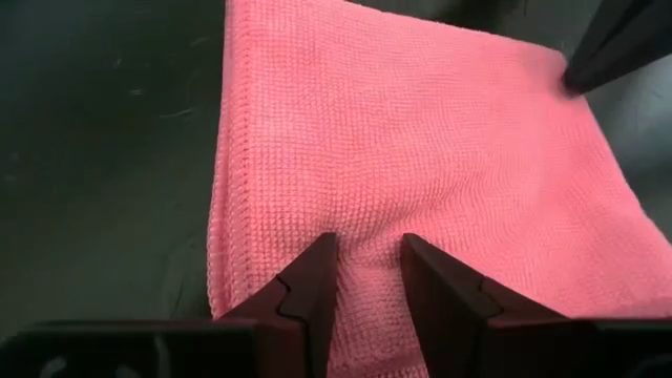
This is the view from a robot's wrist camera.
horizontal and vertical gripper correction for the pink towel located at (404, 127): right 16 mm; up 34 mm
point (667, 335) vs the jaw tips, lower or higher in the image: lower
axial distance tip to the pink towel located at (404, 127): 38 mm
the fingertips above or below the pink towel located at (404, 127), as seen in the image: below
